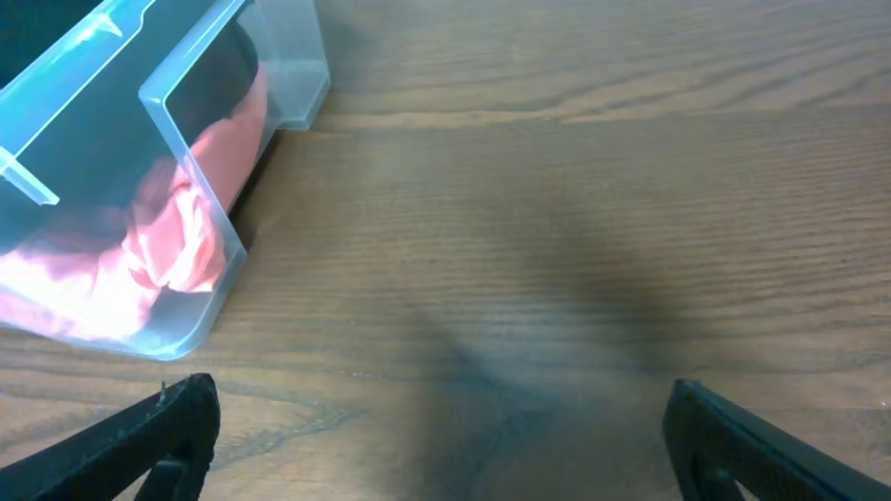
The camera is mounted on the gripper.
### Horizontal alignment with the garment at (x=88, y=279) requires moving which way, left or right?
left

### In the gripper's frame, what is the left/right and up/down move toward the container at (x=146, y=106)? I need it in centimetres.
left by 12.0 centimeters, up by 4.8 centimeters

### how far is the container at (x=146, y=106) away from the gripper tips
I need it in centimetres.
about 17.3 centimeters

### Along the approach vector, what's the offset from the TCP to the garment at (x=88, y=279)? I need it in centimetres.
about 9.0 centimeters

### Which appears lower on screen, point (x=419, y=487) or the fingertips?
point (x=419, y=487)

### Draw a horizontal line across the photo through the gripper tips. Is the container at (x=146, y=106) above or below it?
above

